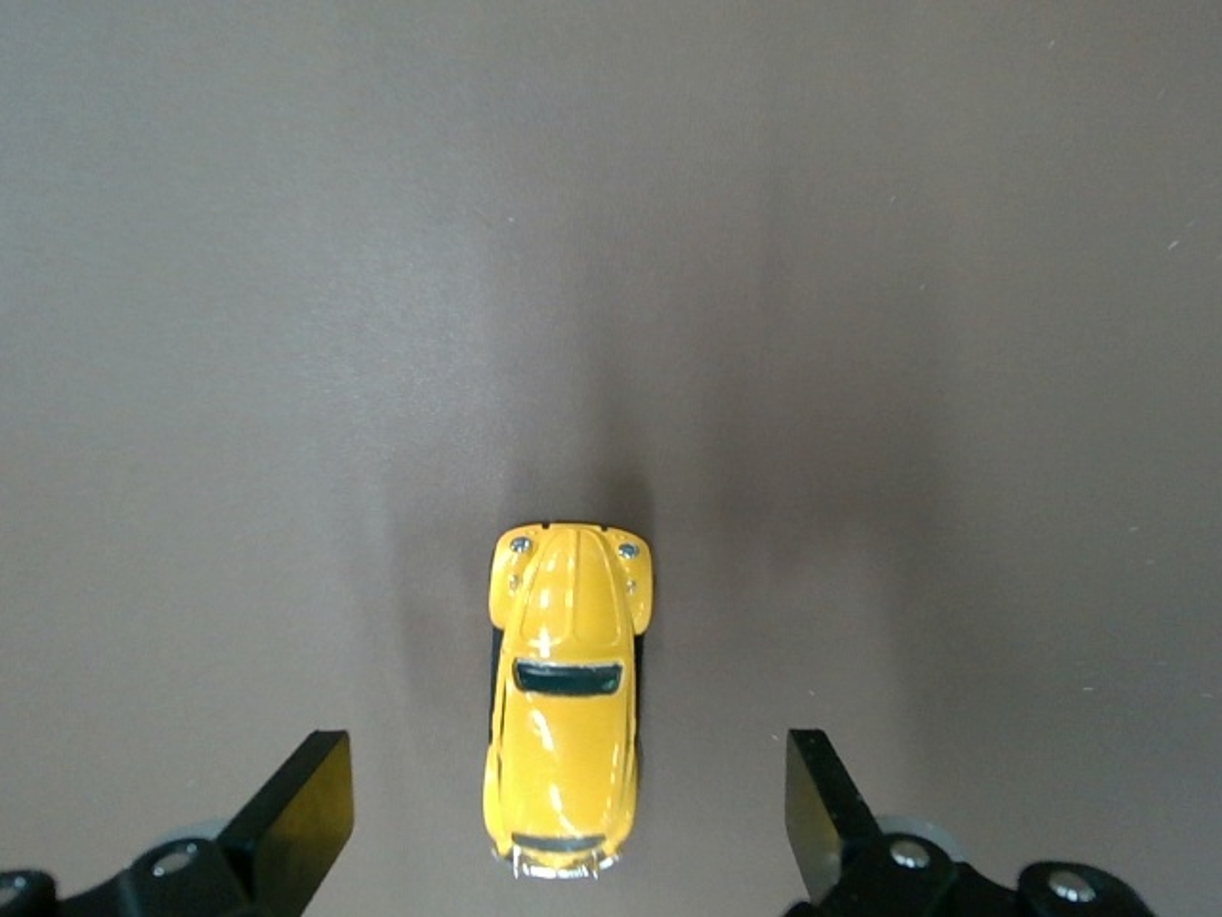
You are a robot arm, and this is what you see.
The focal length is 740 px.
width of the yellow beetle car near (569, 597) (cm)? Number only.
4.1

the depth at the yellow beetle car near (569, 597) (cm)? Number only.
20.3

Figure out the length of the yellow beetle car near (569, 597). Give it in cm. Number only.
10.2

